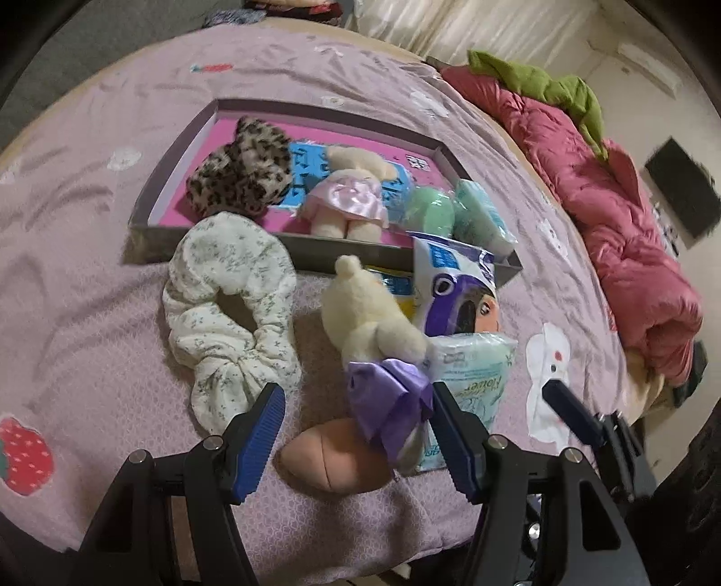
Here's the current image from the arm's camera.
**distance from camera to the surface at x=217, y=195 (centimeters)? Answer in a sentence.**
From the viewpoint of this photo, the surface at x=217, y=195 is 15.5 centimeters away.

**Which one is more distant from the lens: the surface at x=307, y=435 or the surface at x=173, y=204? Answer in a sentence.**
In this photo, of the surface at x=307, y=435 and the surface at x=173, y=204, the more distant one is the surface at x=173, y=204.

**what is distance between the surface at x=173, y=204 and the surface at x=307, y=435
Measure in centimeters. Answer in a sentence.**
The straight-line distance between the surface at x=173, y=204 and the surface at x=307, y=435 is 18.5 centimeters.

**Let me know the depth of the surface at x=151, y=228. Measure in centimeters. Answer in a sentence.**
The z-distance from the camera to the surface at x=151, y=228 is 11.8 centimeters.

